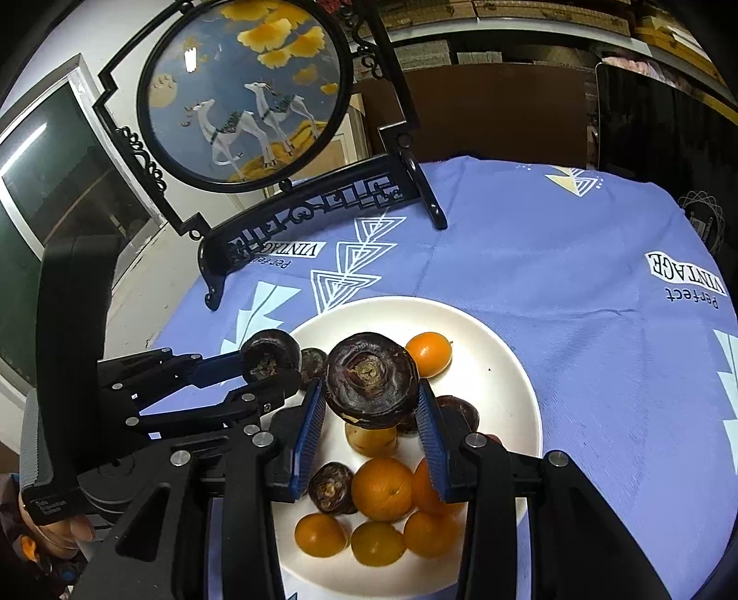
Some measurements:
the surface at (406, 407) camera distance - 10.7 cm.
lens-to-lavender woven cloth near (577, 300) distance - 22.3 cm.
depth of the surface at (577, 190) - 31.3 cm.
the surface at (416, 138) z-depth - 89.4 cm.
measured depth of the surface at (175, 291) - 108.6 cm.
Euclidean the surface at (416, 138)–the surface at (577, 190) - 75.4 cm.
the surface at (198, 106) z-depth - 24.2 cm.
